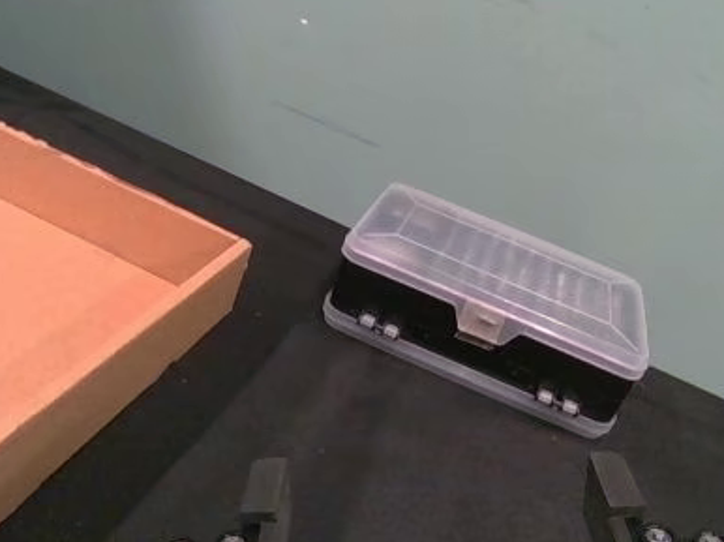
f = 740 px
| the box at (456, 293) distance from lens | 0.347 m |
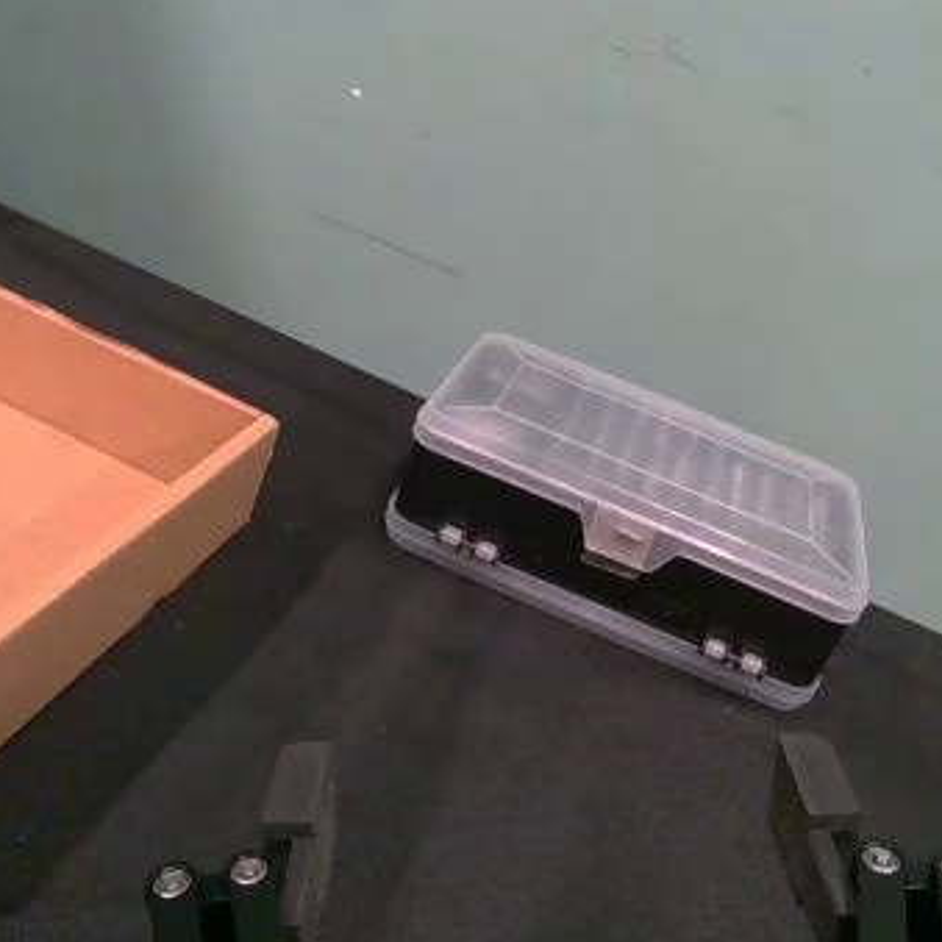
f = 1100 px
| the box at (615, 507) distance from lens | 0.347 m |
